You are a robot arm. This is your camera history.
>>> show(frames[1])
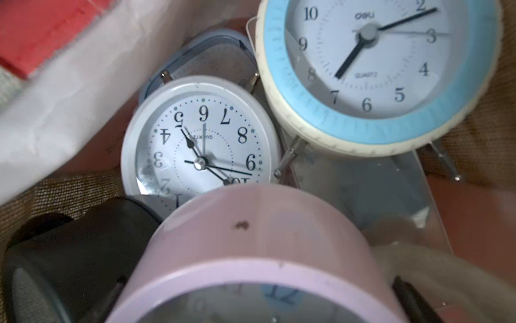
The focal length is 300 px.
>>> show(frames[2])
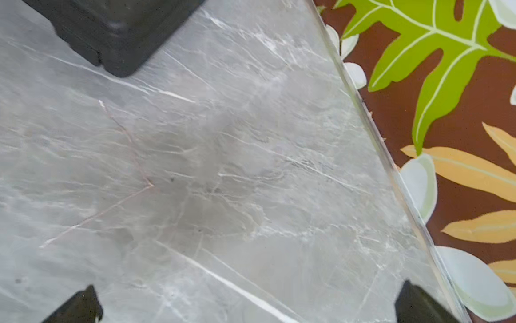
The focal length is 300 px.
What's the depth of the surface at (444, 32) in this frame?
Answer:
Approx. 0.295 metres
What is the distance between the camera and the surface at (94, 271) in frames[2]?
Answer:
Approx. 0.199 metres
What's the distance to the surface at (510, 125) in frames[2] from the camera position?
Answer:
Approx. 0.270 metres
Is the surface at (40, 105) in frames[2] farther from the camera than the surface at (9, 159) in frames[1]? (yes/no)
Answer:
Yes
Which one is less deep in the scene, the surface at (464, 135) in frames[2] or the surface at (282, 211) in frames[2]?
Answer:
The surface at (282, 211) in frames[2]
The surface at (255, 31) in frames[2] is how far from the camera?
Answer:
Approx. 0.316 metres
